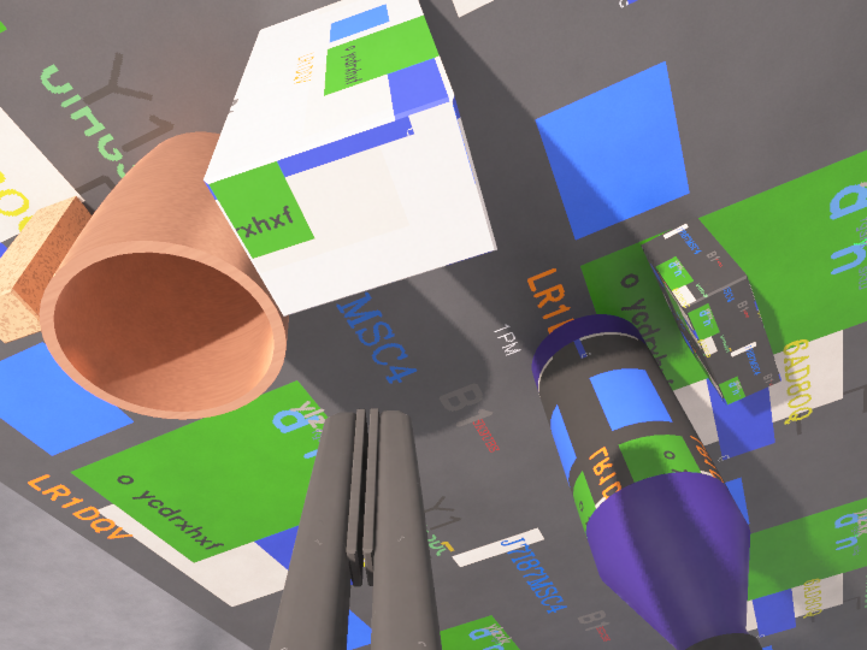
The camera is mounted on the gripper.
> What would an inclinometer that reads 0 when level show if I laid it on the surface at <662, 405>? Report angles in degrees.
about 90 degrees
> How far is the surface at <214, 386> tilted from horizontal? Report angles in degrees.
about 90 degrees
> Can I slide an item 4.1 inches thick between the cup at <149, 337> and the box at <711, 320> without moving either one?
yes
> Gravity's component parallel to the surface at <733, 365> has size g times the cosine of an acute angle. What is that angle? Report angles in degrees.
about 90 degrees
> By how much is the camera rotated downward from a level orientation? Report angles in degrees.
about 51 degrees
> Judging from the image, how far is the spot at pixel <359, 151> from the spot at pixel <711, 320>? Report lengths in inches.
about 7.8 inches
